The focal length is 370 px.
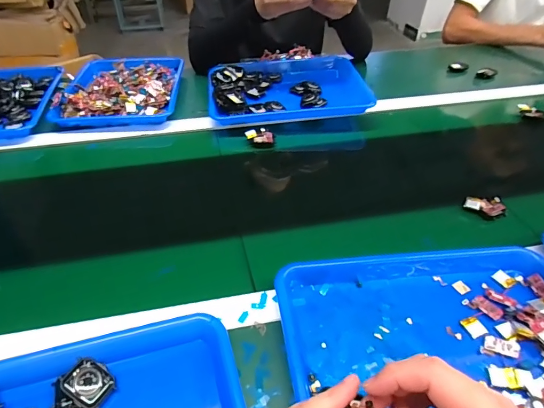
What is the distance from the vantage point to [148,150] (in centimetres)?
75.4

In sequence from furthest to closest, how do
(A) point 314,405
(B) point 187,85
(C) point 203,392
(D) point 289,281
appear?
1. (B) point 187,85
2. (D) point 289,281
3. (C) point 203,392
4. (A) point 314,405

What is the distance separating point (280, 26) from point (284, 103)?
34.3 centimetres

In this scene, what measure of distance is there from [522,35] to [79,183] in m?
1.284

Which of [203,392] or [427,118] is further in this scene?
[427,118]

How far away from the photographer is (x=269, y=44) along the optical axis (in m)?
0.980

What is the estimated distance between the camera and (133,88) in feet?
2.550

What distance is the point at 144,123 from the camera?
715mm

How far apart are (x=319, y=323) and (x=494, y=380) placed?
174 millimetres

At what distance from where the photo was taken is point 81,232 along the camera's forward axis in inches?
43.58

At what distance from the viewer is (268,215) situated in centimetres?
123.0

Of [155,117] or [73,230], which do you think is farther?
[73,230]

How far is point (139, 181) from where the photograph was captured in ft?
3.545

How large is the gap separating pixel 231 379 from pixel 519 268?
37.4 centimetres

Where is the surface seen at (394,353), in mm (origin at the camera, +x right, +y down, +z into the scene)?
(125, 154, 390)

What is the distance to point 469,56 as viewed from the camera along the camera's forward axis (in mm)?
1093

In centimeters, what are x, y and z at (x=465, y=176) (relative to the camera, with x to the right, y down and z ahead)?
(66.5, -9.5, 132.3)

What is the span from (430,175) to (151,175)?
0.975m

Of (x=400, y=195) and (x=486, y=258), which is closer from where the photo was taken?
(x=486, y=258)

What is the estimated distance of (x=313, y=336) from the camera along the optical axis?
40.1 cm

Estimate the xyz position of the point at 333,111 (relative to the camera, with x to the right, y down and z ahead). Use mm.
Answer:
(121, -183, 741)

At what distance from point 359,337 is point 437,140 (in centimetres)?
109.6

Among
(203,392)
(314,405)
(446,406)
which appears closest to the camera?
(446,406)
